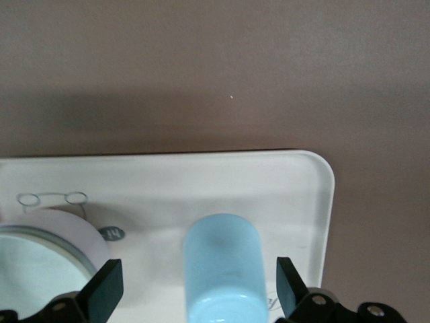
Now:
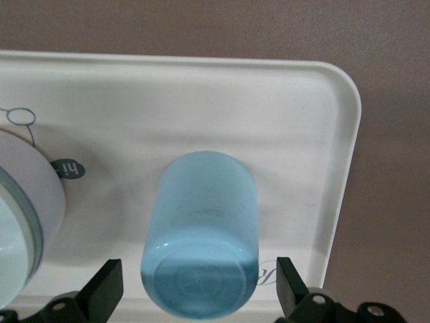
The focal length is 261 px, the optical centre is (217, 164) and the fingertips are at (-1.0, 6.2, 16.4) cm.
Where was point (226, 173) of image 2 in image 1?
[238, 234]
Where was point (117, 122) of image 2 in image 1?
[150, 197]
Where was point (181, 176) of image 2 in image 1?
[205, 239]
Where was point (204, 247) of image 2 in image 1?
[232, 301]
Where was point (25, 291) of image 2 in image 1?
out of view
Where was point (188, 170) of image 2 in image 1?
[209, 233]
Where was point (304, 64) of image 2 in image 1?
[289, 152]
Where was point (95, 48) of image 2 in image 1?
[133, 149]
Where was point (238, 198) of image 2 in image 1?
[249, 257]
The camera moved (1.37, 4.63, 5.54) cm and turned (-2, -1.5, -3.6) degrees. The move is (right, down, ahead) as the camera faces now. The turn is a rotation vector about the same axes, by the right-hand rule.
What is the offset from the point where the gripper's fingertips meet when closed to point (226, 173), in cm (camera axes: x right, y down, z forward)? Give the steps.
Match in image 1: (238, 234)
Lens distortion: small
Without the rotation = (238, 234) rotated by (2, 1.5, 3.6) degrees = (241, 226)
Shift in y = 226 - 173 = 53 px
Pixels from centre = 226 - 164 = 62 px
Depth = (focal length * move down - pixels from centre * move ahead) / shift = (261 * 4.63 - 62 * 5.54) / 53 = (1208.43 - 343.48) / 53 = 864.95 / 53 = 16.3 cm
Right of the camera = (x - centre x) * depth / focal length = (226 - 217) * 16.3 / 261 = 0.6 cm
Down from the camera = (y - centre y) * depth / focal length = (173 - 164) * 16.3 / 261 = 0.6 cm
Offset = (right, down, depth) - fingertips = (0.6, 0.6, 16.3) - (-1.0, 6.2, 16.4) = (1.6, -5.6, -0.1) cm
Between the fingers? no
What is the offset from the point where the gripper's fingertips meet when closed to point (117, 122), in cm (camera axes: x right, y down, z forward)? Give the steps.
Match in image 1: (150, 197)
Lens distortion: small
Without the rotation = (150, 197) rotated by (2, 1.5, 3.6) degrees = (156, 184)
Shift in y = 184 - 122 = 62 px
Pixels from centre = 184 - 164 = 20 px
Depth = (focal length * move down - pixels from centre * move ahead) / shift = (261 * 4.63 - 20 * 5.54) / 62 = (1208.43 - 110.8) / 62 = 1097.63 / 62 = 17.7 cm
Right of the camera = (x - centre x) * depth / focal length = (117 - 217) * 17.7 / 261 = -6.8 cm
Down from the camera = (y - centre y) * depth / focal length = (122 - 164) * 17.7 / 261 = -2.8 cm
Offset = (right, down, depth) - fingertips = (-6.8, -2.8, 17.7) - (-1.0, 6.2, 16.4) = (-5.8, -9.0, 1.3) cm
Between the fingers? no
